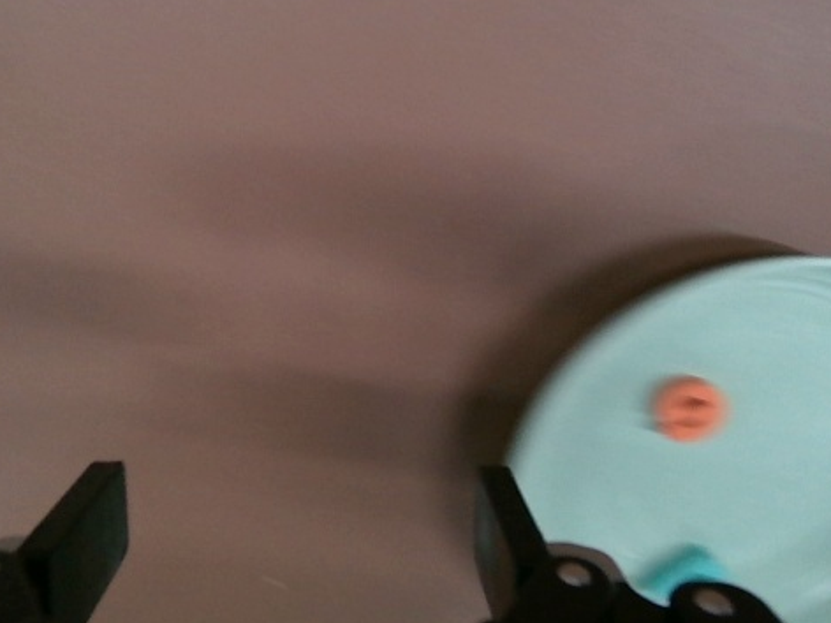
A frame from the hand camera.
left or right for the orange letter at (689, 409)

right

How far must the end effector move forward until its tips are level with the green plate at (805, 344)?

0.099 m

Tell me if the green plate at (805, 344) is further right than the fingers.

yes

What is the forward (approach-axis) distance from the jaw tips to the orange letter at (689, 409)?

0.099 m

